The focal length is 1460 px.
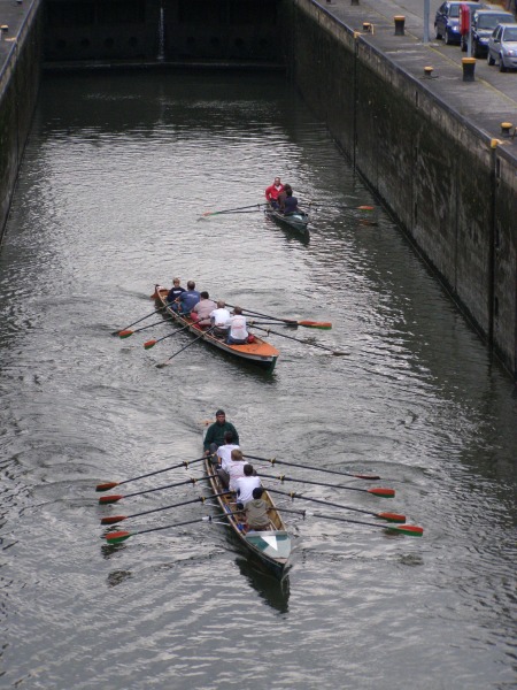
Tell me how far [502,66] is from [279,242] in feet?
37.4

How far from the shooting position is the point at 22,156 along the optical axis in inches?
2554

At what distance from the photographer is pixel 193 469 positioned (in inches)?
1326

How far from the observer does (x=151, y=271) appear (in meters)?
49.0

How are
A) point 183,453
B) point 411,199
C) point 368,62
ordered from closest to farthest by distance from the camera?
point 183,453 → point 411,199 → point 368,62

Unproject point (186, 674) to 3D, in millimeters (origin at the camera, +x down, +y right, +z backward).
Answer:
(5789, -1263, -25688)

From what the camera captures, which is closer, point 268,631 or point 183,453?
point 268,631

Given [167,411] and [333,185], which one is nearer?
[167,411]

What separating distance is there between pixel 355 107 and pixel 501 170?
84.9 feet

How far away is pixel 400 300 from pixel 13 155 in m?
21.2

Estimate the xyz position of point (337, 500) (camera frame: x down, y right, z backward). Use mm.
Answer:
(3401, 1719, -31906)

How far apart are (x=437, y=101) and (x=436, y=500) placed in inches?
777

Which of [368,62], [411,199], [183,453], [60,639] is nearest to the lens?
[60,639]

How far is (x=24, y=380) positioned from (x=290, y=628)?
47.5 feet

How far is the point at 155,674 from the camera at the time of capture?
25.7 metres

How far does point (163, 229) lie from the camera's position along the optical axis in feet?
178

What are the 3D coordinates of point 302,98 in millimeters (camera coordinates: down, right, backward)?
(-13425, 2410, -79562)

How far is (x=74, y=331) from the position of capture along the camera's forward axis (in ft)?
141

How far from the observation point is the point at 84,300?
45.9m

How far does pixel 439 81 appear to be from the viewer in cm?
5291

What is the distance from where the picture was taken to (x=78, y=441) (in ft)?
115

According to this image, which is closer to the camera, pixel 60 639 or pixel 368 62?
pixel 60 639

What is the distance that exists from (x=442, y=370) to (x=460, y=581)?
464 inches
